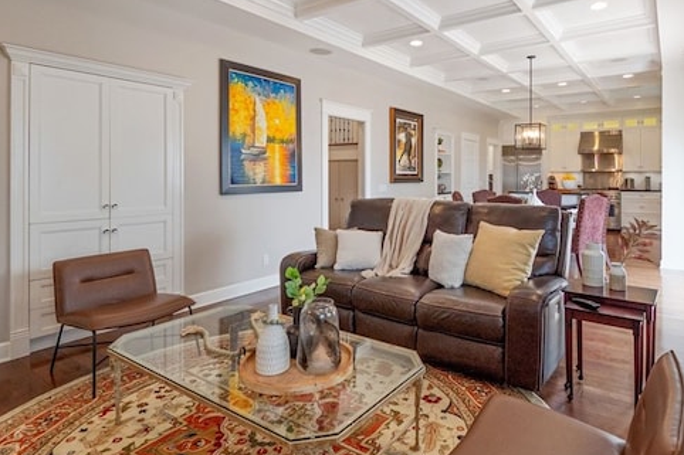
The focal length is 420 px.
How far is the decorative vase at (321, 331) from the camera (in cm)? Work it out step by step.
Edge pixels: (319, 297), (318, 375)
True size ≈ 32.4 cm
Size in the image = √((319 − 318)² + (375 − 297)²) = 78 px
Depth = focal length × true size ÷ size in the image = 420 × 32.4 ÷ 78 = 174.5 cm
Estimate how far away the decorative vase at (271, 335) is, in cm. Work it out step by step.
Edge pixels: (269, 304), (273, 376)
True size ≈ 29.7 cm
Size in the image = √((273 − 269)² + (376 − 304)²) = 72 px
Depth = focal length × true size ÷ size in the image = 420 × 29.7 ÷ 72 = 173.2 cm
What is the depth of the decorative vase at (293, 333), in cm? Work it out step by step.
Edge pixels: (296, 306), (291, 358)
True size ≈ 22.8 cm
Size in the image = √((296 − 291)² + (358 − 306)²) = 52 px
Depth = focal length × true size ÷ size in the image = 420 × 22.8 ÷ 52 = 184.2 cm
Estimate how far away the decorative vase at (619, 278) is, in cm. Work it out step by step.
Edge pixels: (617, 262), (617, 291)
True size ≈ 16.7 cm
Size in the image = 291 − 262 = 29 px
Depth = focal length × true size ÷ size in the image = 420 × 16.7 ÷ 29 = 241.9 cm
